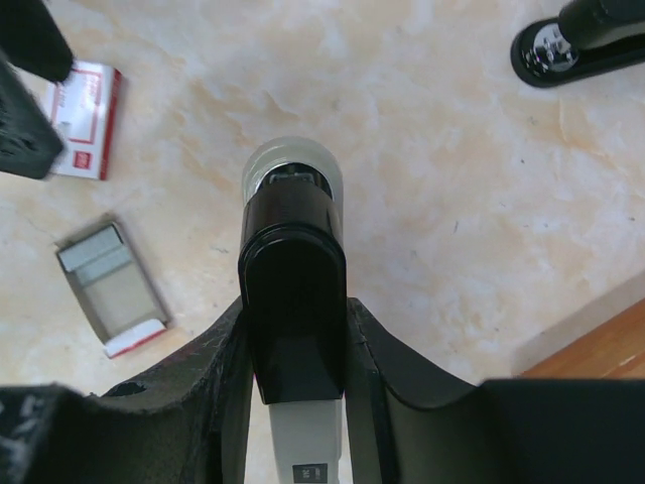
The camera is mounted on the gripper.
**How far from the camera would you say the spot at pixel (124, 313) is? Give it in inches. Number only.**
10.3

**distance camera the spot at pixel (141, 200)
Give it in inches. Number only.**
10.5

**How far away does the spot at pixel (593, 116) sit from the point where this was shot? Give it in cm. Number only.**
27.5

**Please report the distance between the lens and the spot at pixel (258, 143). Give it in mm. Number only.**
269

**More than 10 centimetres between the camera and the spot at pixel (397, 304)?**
Yes

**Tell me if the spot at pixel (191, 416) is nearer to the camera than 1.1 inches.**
No

